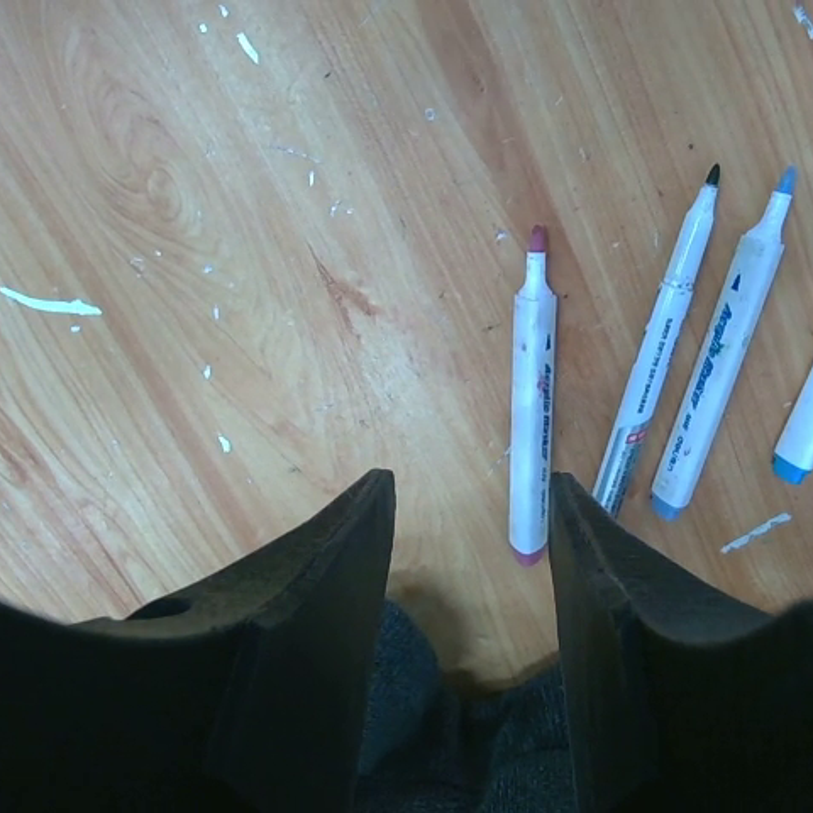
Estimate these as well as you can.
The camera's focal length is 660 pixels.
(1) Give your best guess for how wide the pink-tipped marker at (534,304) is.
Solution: 13 millimetres
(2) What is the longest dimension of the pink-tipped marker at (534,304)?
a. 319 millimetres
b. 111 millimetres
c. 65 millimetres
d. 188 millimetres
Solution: b. 111 millimetres
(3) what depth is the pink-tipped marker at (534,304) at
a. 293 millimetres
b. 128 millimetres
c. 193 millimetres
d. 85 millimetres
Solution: c. 193 millimetres
